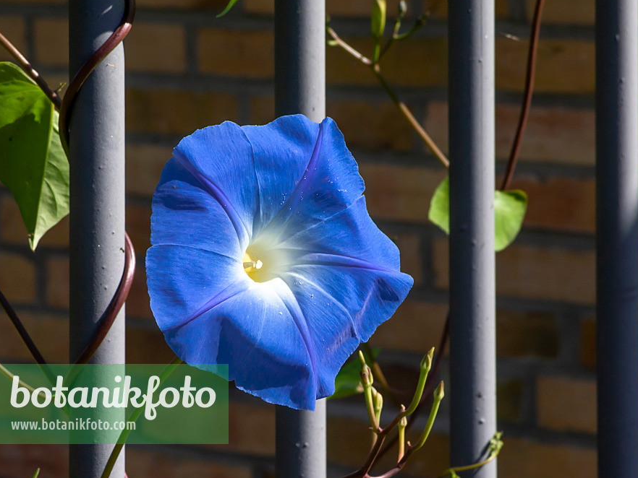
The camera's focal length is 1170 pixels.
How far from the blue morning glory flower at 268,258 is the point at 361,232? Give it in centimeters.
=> Around 2.7 centimeters
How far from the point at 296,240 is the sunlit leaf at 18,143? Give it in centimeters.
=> Around 11.0 centimeters
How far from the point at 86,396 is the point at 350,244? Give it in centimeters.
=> Around 8.8 centimeters
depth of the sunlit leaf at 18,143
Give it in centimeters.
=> Around 38.0 centimeters
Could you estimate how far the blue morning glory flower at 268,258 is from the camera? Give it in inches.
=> Around 13.0 inches
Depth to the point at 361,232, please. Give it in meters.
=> Around 0.329 meters
